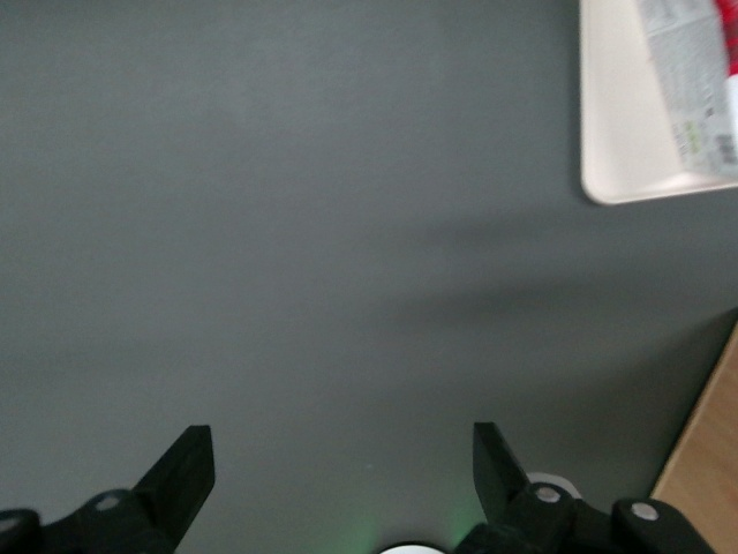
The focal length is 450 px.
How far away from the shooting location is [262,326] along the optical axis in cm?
55.5

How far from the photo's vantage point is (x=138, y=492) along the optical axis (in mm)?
113

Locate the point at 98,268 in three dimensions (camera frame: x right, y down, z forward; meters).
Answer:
(-0.332, -0.018, 0.539)

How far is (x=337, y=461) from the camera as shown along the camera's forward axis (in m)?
0.618

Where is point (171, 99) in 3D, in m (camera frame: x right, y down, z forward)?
(-0.213, -0.194, 0.471)

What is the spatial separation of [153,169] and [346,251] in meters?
0.233

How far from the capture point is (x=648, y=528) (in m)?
0.089

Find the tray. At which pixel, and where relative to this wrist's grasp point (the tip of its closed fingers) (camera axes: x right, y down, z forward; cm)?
(610,139), offset (26.0, -20.2, 29.9)

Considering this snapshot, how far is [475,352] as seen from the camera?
0.553m

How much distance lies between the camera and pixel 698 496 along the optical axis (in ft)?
1.751

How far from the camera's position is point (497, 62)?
0.445 meters

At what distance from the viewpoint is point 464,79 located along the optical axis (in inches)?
17.78

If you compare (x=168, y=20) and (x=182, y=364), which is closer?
(x=168, y=20)

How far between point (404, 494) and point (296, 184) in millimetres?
451

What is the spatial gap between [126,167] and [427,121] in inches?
13.24

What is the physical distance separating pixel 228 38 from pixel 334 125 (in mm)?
135

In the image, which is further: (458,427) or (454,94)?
(458,427)

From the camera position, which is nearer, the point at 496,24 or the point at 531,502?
the point at 531,502
